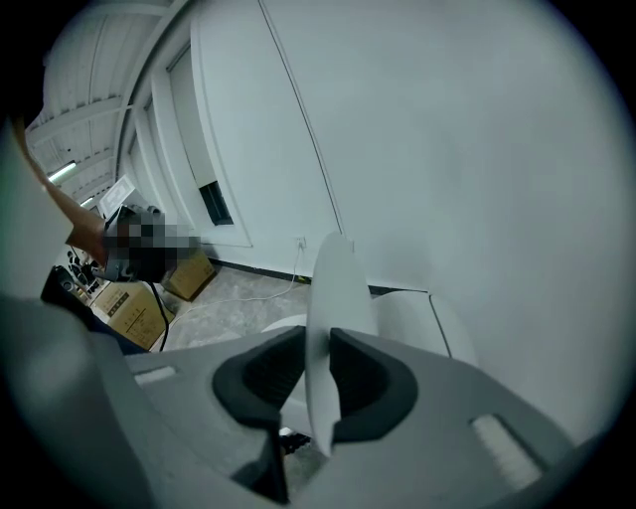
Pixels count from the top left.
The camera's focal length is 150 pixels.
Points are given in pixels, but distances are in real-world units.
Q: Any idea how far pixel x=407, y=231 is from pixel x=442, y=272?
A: 40.7 cm
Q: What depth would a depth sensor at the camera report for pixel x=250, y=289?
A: 134.9 cm
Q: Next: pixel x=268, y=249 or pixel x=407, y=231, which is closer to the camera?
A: pixel x=407, y=231
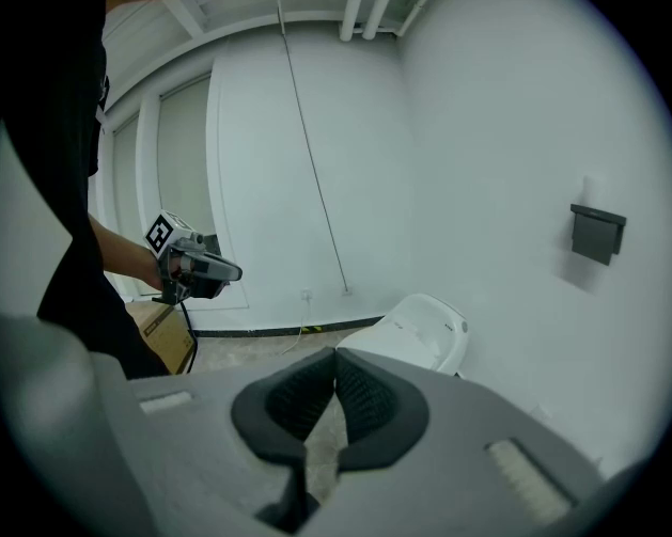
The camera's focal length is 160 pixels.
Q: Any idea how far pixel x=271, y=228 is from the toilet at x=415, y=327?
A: 114.1 cm
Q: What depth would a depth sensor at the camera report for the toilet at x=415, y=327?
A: 78.8 cm
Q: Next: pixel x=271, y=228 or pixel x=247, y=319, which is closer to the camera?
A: pixel x=271, y=228
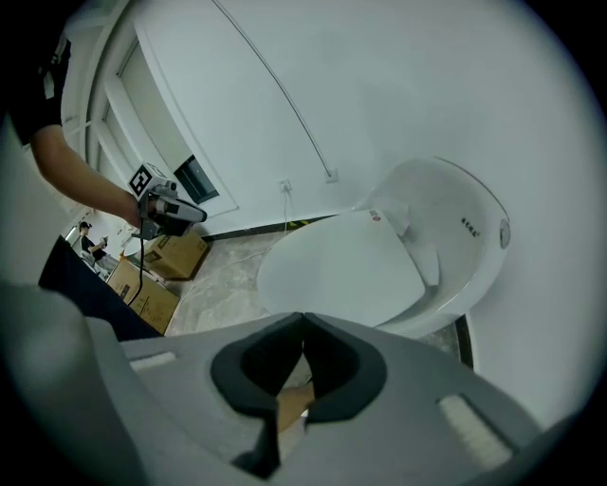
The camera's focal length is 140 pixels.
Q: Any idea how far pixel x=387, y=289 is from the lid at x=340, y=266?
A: 12.4 cm
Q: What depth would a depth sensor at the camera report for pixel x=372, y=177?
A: 86.1 cm
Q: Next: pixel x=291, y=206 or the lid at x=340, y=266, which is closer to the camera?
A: the lid at x=340, y=266
